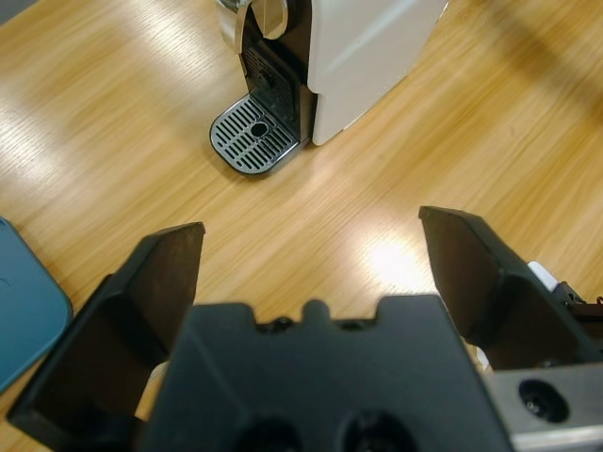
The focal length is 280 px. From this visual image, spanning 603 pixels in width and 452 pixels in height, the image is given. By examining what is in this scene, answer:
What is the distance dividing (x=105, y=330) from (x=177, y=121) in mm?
332

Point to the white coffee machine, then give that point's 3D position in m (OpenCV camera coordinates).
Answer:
(363, 52), at (0.047, -0.163, 0.236)

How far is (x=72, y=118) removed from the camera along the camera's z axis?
1.067 feet

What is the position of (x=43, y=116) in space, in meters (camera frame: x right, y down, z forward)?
(-0.314, -0.152, 0.323)

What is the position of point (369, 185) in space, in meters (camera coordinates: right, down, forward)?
(0.075, -0.072, 0.339)

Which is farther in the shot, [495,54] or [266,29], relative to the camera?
[495,54]

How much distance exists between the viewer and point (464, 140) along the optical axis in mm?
360

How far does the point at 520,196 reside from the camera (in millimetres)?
351

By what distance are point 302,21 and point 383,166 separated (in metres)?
0.198

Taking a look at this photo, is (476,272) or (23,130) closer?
(476,272)

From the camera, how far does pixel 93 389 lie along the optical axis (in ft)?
0.212

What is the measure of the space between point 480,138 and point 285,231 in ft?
0.919

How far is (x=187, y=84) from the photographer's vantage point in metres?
0.344

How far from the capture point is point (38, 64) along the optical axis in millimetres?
334

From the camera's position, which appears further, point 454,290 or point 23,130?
point 23,130

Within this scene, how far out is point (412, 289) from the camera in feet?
1.049

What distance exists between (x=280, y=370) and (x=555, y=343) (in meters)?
0.062

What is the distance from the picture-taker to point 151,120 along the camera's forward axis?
0.333 m
